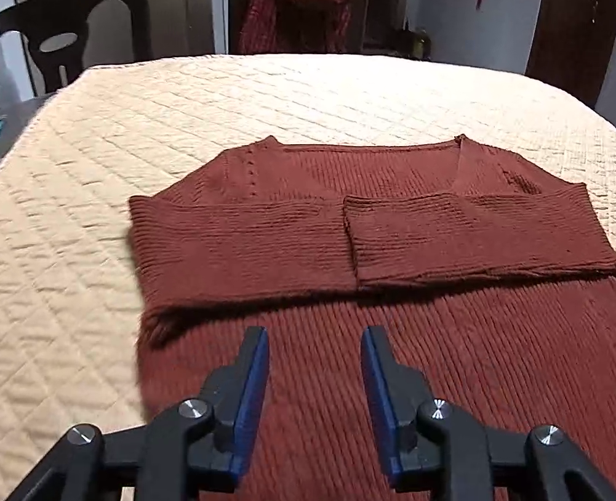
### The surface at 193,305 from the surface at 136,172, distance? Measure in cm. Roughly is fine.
18 centimeters

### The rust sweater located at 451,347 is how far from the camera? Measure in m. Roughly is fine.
0.19 meters

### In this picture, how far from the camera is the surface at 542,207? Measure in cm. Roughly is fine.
27 centimeters

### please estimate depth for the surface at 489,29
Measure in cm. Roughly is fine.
210 centimeters

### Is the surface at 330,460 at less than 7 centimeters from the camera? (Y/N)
N

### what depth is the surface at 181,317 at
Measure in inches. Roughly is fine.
7 inches

